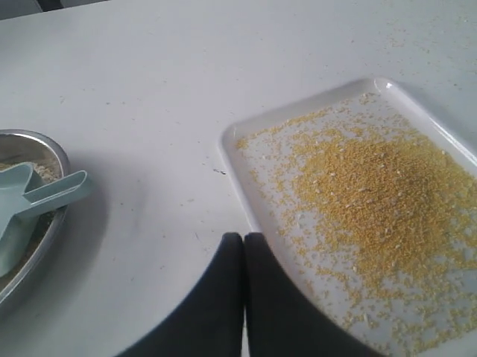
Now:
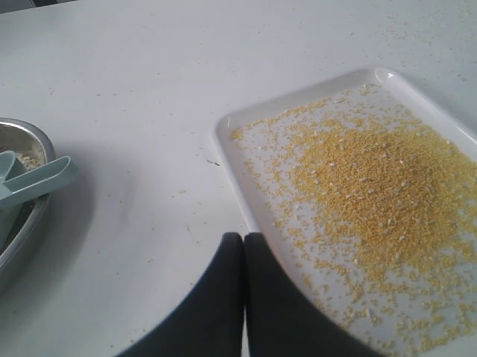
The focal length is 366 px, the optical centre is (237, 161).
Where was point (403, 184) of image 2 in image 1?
[400, 194]
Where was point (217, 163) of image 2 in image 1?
[223, 172]
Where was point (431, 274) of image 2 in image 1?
[425, 281]
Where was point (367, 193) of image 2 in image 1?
[366, 203]
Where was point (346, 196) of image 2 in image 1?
[346, 206]
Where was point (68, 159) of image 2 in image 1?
[84, 174]
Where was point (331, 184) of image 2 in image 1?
[332, 193]
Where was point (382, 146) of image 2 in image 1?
[380, 156]
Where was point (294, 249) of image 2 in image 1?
[297, 257]
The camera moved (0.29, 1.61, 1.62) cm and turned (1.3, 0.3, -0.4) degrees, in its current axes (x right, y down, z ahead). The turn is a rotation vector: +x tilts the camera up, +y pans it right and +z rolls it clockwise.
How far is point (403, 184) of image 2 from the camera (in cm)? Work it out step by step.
Match in image 1: (400, 194)
Lens distortion: small
Without the rotation = (400, 194) rotated by (-1.3, -0.3, 0.4) degrees = (398, 203)
Shift in y = 203 - 184 = 19 px
Pixels from centre = 203 - 161 = 42 px
Depth = (focal length × move down - pixels from centre × move ahead) / shift = (366 × 1.61 - 42 × 1.62) / 19 = (589.26 - 68.04) / 19 = 521.22 / 19 = 27.4 cm
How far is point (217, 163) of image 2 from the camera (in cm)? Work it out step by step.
Match in image 1: (223, 172)
Lens distortion: small
Without the rotation = (223, 172) rotated by (-1.3, -0.3, 0.4) degrees = (221, 180)
Shift in y = 180 - 163 = 17 px
Pixels from centre = 180 - 161 = 19 px
Depth = (focal length × move down - pixels from centre × move ahead) / shift = (366 × 1.61 - 19 × 1.62) / 17 = (589.26 - 30.78) / 17 = 558.48 / 17 = 32.9 cm
